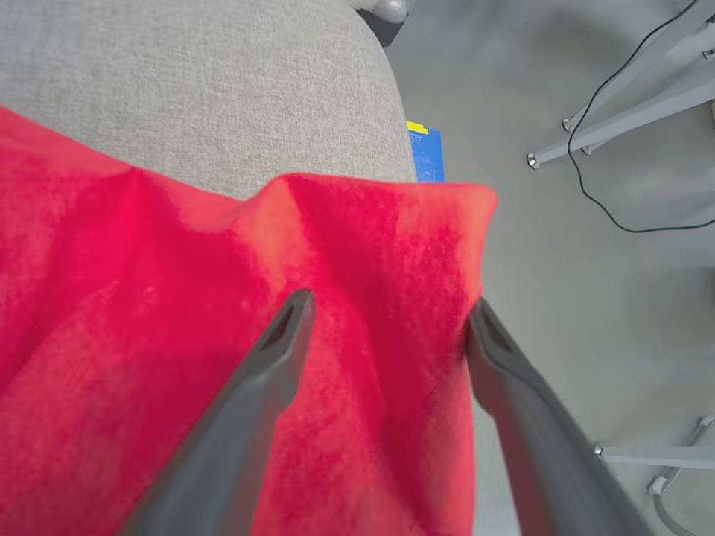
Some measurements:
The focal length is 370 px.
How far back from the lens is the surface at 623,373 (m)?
0.926
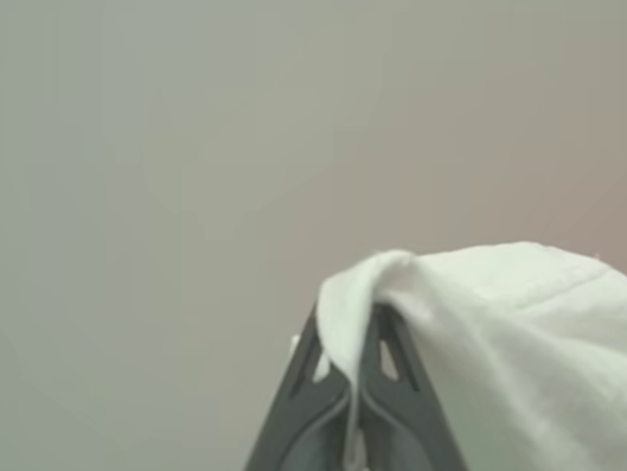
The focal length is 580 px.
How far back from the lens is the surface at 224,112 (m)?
0.329
